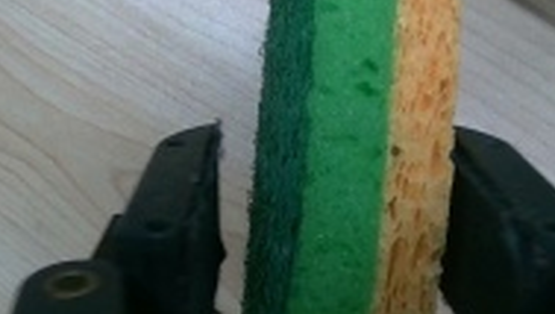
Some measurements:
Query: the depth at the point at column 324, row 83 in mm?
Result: The z-distance from the camera to the point at column 324, row 83 is 78 mm.
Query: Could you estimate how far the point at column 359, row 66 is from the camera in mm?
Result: From the viewpoint of this photo, the point at column 359, row 66 is 78 mm away.
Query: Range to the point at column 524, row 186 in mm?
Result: The distance from the camera to the point at column 524, row 186 is 82 mm.
